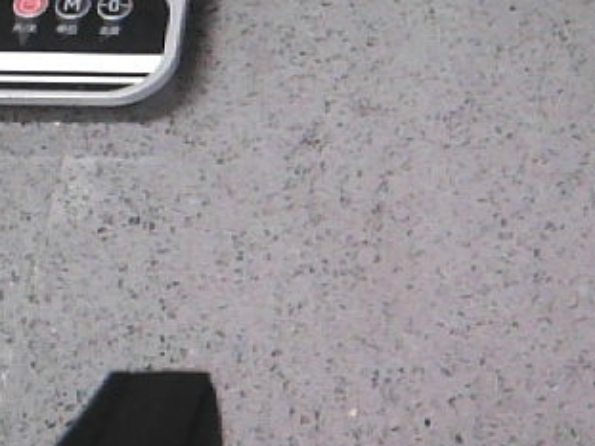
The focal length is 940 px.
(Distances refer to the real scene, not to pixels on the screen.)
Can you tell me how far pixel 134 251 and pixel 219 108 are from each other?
6.0 cm

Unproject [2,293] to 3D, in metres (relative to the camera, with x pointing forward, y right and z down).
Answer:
(0.314, -0.092, 0.022)

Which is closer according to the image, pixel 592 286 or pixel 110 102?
pixel 592 286

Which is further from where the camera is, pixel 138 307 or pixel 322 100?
pixel 322 100

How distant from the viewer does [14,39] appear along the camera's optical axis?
333 millimetres

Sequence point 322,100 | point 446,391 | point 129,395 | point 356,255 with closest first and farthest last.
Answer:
point 129,395, point 446,391, point 356,255, point 322,100

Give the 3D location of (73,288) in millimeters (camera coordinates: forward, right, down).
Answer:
(312, -70, 20)

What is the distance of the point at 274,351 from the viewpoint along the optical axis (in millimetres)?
295

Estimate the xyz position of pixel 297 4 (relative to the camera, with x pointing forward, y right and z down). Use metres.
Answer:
(0.355, 0.000, -0.083)

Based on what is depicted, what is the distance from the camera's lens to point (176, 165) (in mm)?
329

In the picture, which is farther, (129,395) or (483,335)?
(483,335)

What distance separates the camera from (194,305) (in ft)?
1.000

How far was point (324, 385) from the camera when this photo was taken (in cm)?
28.8

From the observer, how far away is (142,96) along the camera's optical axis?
0.322 m

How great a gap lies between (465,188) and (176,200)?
0.097 metres

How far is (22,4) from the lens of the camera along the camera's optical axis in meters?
0.339

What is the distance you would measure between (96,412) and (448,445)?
0.192 metres

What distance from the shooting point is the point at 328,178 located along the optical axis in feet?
1.051

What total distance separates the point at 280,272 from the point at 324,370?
36 mm

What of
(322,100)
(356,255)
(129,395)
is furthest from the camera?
(322,100)

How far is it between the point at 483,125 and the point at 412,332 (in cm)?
8.0

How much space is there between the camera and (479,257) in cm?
30.2

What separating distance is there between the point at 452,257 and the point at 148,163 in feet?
0.359
